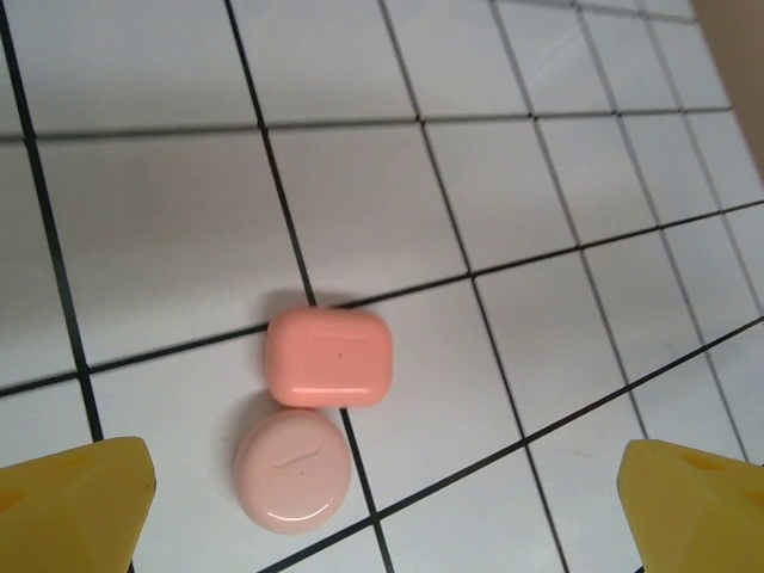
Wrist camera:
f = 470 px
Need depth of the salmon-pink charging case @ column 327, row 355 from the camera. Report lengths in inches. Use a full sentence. The salmon-pink charging case @ column 327, row 355 lies at roughly 8.2 inches from the camera.
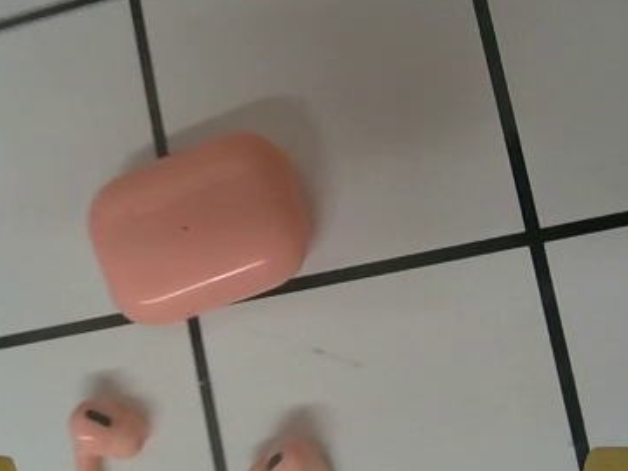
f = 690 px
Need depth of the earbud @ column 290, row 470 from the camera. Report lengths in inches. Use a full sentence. The earbud @ column 290, row 470 lies at roughly 7.3 inches from the camera.
